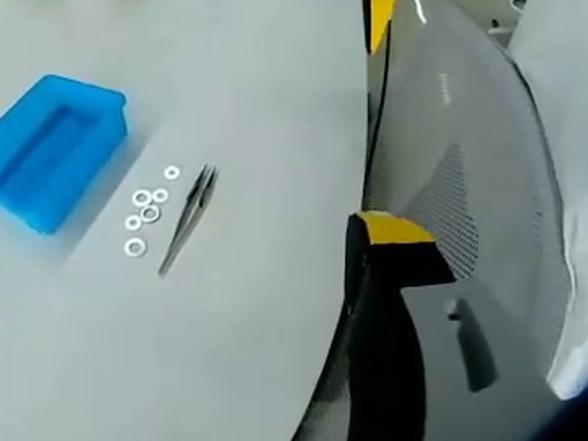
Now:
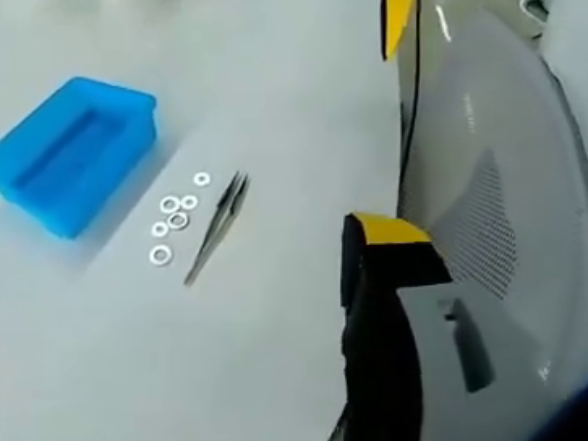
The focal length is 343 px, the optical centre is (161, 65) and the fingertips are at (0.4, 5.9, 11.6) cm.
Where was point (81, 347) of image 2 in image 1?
[67, 337]
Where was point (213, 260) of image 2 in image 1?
[184, 251]
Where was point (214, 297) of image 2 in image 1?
[187, 288]
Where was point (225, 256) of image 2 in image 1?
[196, 248]
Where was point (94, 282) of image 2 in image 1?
[74, 276]
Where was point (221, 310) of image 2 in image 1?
[193, 299]
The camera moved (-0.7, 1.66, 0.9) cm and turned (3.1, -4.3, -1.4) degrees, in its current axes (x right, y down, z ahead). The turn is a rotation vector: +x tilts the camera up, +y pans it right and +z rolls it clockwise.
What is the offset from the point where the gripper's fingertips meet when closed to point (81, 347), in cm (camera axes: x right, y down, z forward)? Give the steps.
Same point in image 1: (67, 337)
Lens distortion: too large to triangulate
Estimated depth ≈ 18.6 cm
Right of the camera ≈ -6.0 cm
Down from the camera ≈ 21.1 cm
Offset = (right, down, depth) - fingertips = (-6.0, 21.1, 18.6) - (0.4, 5.9, 11.6) = (-6.4, 15.2, 7.0) cm
Between the fingers? no
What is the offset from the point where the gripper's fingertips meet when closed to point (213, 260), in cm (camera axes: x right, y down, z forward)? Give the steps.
Same point in image 1: (184, 251)
Lens distortion: too large to triangulate
Estimated depth ≈ 24.3 cm
Right of the camera ≈ 4.1 cm
Down from the camera ≈ 15.7 cm
Offset = (right, down, depth) - fingertips = (4.1, 15.7, 24.3) - (0.4, 5.9, 11.6) = (3.7, 9.8, 12.7) cm
Between the fingers? no
